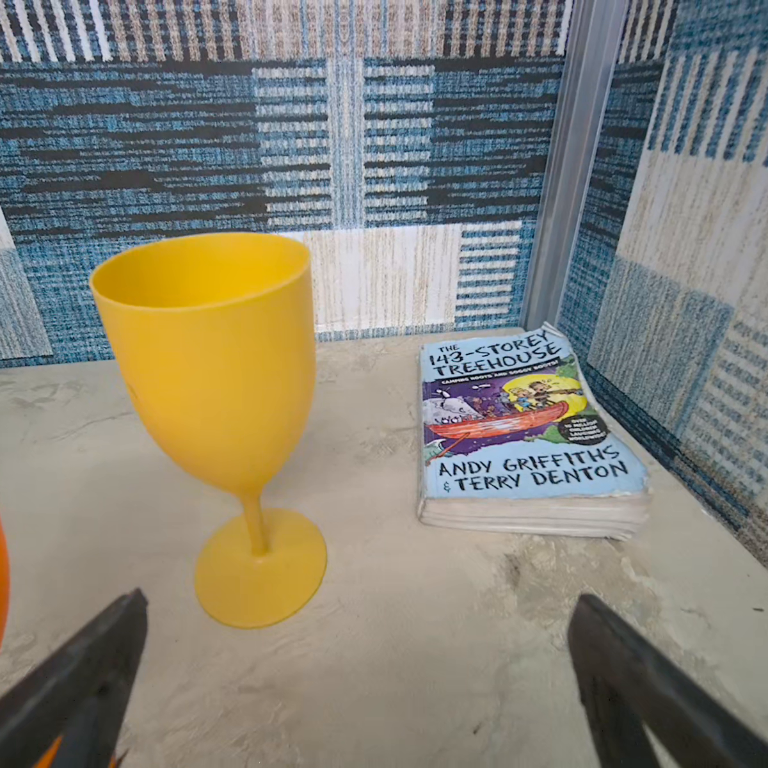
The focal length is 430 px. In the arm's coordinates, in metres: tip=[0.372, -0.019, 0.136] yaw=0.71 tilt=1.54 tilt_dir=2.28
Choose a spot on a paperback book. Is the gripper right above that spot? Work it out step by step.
Paperback book: pixel (528, 427)
Where the gripper would land: below the picture
Error right in the picture ≈ 0.116 m
Error up in the picture ≈ 0.195 m
Picture right, in the arm's axes = (cos(yaw), sin(yaw)) = (cos(0.71), sin(0.71)) = (0.758, 0.652)
Picture up, in the arm's axes = (-sin(yaw), cos(yaw)) = (-0.652, 0.758)
Move = error right × picture right + error up × picture up = 0.116 × (0.758, 0.652) + 0.195 × (-0.652, 0.758) = (-0.039, 0.223) m
New position = tip + move = (0.372, -0.019) + (-0.039, 0.223) = (0.333, 0.204) m
Distance to move = √((-0.039)² + 0.223²) = 0.226 m
Lined up (within 0.02 m)? 0.226 ≥ 0.02, so no
